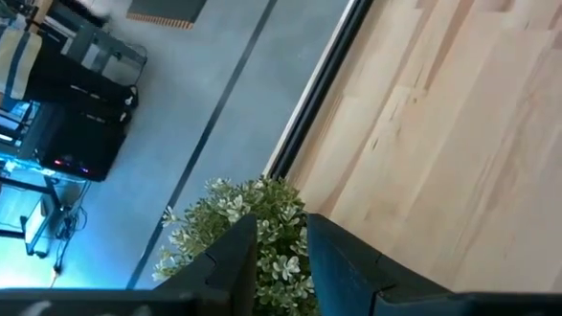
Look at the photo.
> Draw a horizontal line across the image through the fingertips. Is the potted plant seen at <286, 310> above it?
no
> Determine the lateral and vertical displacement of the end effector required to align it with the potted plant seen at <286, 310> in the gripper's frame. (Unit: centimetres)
1.2 centimetres right, 12.2 centimetres down
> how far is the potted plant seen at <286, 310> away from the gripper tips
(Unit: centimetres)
about 15.2 centimetres
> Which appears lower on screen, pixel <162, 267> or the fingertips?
pixel <162, 267>
